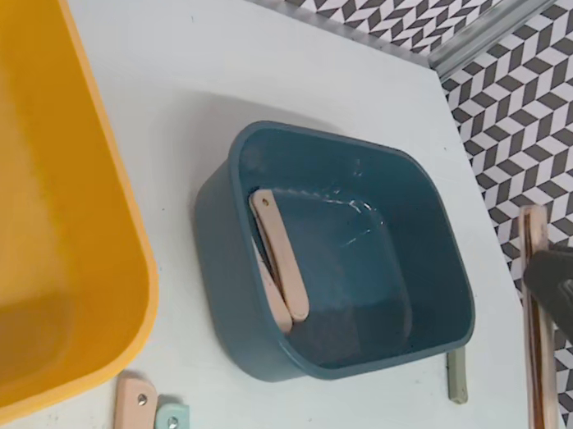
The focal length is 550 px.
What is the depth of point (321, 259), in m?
0.463
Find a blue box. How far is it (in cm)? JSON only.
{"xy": [364, 216], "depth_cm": 51.8}
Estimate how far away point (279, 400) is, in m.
0.385
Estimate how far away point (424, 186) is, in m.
0.498
